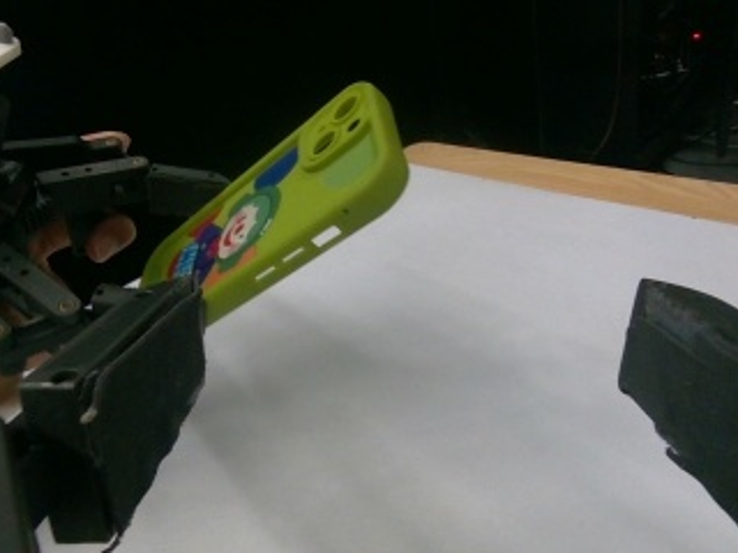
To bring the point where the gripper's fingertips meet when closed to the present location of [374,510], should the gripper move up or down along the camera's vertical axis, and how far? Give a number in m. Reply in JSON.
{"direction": "down", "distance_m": 0.110}

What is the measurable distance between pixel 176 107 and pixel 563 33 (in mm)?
1035

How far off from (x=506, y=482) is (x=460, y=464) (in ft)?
0.080

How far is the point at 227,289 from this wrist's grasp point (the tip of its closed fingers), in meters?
0.100

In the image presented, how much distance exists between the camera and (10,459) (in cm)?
5.4

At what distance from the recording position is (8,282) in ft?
0.594

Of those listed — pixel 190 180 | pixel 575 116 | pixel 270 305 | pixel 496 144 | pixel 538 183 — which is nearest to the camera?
pixel 190 180

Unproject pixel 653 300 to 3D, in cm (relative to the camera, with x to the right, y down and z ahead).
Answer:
(4.8, 0.4, 8.5)

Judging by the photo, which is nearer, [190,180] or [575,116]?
[190,180]

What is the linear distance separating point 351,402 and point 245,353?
0.353ft

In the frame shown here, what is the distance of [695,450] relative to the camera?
0.254 feet

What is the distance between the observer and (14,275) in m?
0.180

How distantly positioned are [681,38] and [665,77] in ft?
0.811

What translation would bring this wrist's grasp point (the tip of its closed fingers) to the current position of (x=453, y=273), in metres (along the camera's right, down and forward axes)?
(0.059, -0.009, 0.283)

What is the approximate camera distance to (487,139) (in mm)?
1660

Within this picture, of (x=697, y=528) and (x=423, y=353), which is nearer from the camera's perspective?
(x=697, y=528)

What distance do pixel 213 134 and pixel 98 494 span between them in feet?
3.655

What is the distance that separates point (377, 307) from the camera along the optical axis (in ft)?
1.256

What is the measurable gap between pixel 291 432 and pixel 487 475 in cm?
11.9

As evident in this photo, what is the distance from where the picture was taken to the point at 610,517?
218mm

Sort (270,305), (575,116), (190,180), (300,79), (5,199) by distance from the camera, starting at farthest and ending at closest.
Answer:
(575,116) → (300,79) → (270,305) → (190,180) → (5,199)

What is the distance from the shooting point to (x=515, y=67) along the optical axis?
148.3 cm

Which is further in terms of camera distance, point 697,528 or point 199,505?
point 199,505

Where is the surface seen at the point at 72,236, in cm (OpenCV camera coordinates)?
(-14.6, -2.0, 24.4)

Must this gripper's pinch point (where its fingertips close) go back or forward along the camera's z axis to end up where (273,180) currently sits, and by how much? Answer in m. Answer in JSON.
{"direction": "forward", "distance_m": 0.105}

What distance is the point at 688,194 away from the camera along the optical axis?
43.8 centimetres

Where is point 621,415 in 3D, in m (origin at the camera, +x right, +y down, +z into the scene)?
(0.129, 0.071, 0.257)
